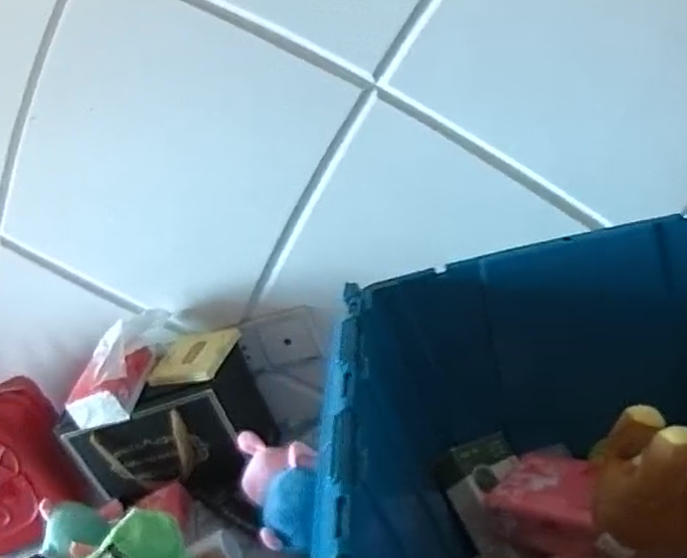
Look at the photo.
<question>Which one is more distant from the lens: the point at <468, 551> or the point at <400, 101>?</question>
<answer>the point at <400, 101></answer>
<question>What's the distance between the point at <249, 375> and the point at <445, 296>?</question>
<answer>401 millimetres</answer>
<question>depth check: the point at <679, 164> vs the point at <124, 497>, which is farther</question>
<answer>the point at <124, 497></answer>
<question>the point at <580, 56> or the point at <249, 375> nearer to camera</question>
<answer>the point at <580, 56></answer>
